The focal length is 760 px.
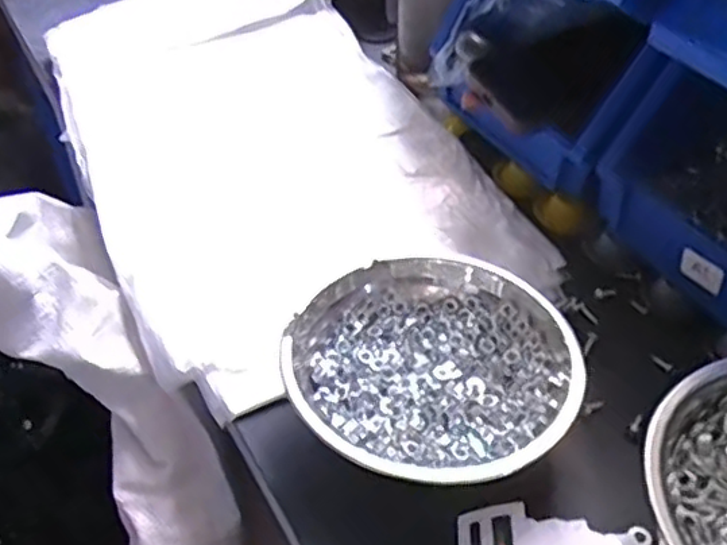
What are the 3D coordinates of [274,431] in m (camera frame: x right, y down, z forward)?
(-0.057, 0.100, 0.475)

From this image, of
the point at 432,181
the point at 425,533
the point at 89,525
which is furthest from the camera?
the point at 89,525

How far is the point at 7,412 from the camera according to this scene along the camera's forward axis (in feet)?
2.389

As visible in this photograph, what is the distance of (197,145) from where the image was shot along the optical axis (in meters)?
0.739

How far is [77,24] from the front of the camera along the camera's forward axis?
0.794 metres

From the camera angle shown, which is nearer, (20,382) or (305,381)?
(305,381)

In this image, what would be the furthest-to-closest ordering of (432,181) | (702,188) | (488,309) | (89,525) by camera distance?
1. (89,525)
2. (432,181)
3. (702,188)
4. (488,309)

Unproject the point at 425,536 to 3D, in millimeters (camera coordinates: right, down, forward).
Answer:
(33, 145, 423)

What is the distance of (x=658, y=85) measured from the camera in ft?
1.722

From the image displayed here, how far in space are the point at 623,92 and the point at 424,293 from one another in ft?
0.636

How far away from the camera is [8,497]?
0.718m

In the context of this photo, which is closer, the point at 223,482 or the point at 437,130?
the point at 223,482

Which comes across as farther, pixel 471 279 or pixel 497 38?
pixel 497 38

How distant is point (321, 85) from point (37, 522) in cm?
52.6

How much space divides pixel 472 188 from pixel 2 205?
0.405 meters

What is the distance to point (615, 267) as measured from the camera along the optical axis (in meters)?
0.575

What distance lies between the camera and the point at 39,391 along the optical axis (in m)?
0.741

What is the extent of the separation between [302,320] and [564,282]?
0.208 m

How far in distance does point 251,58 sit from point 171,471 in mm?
450

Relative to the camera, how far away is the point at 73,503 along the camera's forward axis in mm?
739

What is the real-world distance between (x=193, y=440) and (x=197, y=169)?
29.9 centimetres

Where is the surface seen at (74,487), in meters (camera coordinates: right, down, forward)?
(-0.290, 0.216, 0.735)

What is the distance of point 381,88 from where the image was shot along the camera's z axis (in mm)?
750
